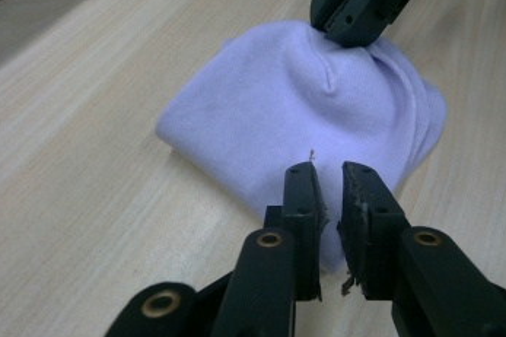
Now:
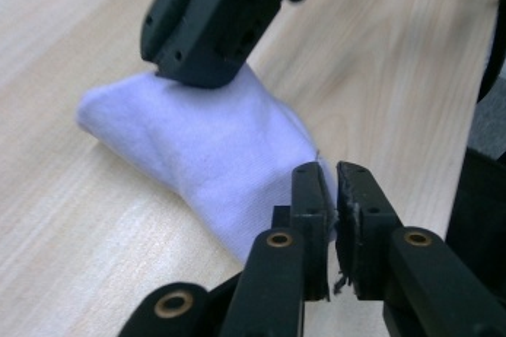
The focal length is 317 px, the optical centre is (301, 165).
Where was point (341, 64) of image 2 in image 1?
[417, 53]
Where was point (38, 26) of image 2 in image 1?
[134, 24]
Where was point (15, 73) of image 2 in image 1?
[118, 67]
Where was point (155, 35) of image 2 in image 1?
moved
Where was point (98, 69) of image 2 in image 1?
[188, 61]
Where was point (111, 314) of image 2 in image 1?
hidden
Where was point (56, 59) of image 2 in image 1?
[151, 53]
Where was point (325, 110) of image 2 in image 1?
hidden
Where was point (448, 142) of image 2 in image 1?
out of view
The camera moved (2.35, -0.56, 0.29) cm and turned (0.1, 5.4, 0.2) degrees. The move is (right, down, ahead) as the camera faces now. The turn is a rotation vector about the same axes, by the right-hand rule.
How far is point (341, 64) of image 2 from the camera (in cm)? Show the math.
Match in image 1: (417, 53)
Lens distortion: small
With the camera's turn undone = (417, 53) rotated by (-0.1, -5.4, -0.2) degrees = (384, 57)
Disparity in x = 384 - 341 = 43 px
Pixels from centre = 384 - 301 = 83 px
Depth = (focal length · move right - pixels from centre · move ahead) / disparity = (317 · 2.35 - 83 · 0.29) / 43 = (744.95 - 24.07) / 43 = 720.88 / 43 = 16.8 cm
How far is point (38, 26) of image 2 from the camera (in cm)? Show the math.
Match in image 1: (134, 24)
Lens distortion: small
With the camera's turn undone = (134, 24) rotated by (-0.1, -5.4, -0.2) degrees = (93, 17)
Disparity in x = 93 - 38 = 55 px
Pixels from centre = 93 - 301 = -208 px
Depth = (focal length · move right - pixels from centre · move ahead) / disparity = (317 · 2.35 - (-208) · 0.29) / 55 = (744.95 - (-60.32)) / 55 = 805.27 / 55 = 14.6 cm
